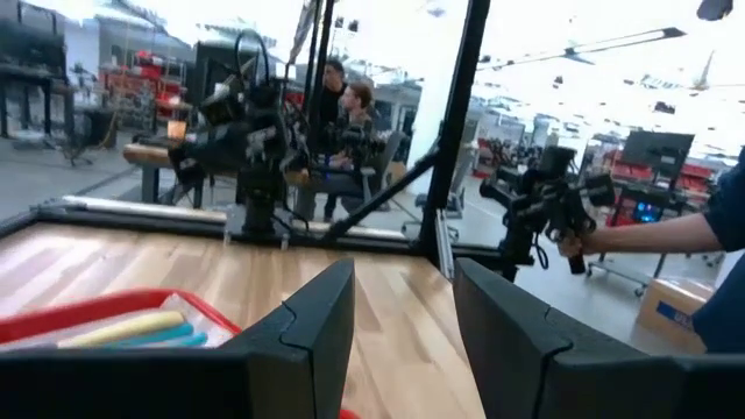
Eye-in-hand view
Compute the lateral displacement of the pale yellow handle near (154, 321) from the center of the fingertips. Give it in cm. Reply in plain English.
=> The side-to-side move that centers the gripper on the pale yellow handle near (154, 321) is 25.1 centimeters to the left.
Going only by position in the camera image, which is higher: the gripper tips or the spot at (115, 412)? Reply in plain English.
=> In the camera image, the gripper tips appear higher than the spot at (115, 412).
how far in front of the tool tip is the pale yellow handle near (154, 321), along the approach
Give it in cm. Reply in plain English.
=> Projected onto the approach axis, the distance from the fingertips to the pale yellow handle near (154, 321) comes to 24.6 centimeters.
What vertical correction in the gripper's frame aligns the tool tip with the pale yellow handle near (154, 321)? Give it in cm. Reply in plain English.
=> The up/down move of the end effector in its own frame that lines it up with the pale yellow handle near (154, 321) is 19.5 centimeters down.
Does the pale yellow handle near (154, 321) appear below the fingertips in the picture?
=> Yes.
